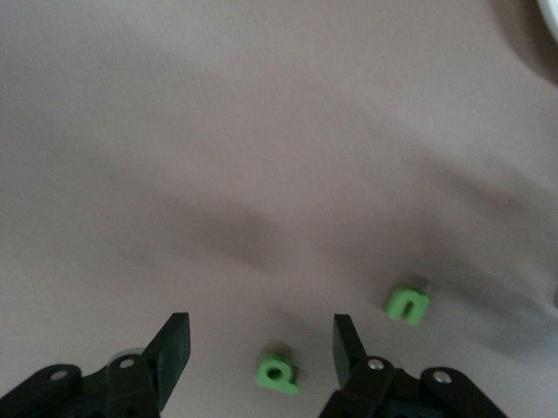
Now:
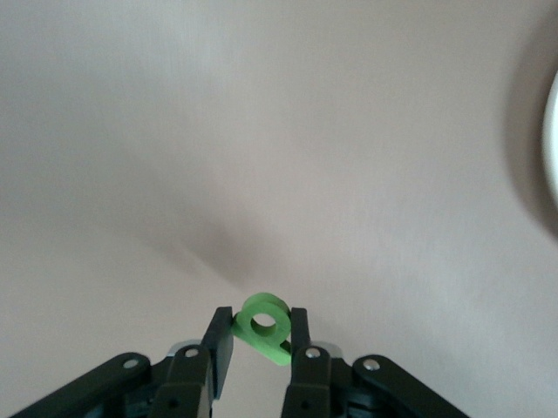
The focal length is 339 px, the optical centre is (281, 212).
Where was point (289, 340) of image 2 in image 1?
moved
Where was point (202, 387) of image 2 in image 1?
on the gripper
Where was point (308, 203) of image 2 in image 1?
[286, 101]
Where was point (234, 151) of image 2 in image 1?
[198, 62]
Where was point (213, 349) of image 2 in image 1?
on the gripper
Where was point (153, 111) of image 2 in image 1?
[103, 36]
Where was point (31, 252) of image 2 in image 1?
[26, 211]
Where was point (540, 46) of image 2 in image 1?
out of view
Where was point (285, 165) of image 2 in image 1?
[254, 65]
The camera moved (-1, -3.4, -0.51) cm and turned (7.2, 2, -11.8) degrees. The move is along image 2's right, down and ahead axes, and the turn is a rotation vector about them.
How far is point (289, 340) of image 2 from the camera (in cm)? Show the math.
In image 1: it moved, so can't triangulate
Depth by eye ≈ 16.2 cm
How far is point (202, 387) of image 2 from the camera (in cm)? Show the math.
In image 1: it moves with the camera, so can't triangulate
Depth by eye ≈ 9.3 cm
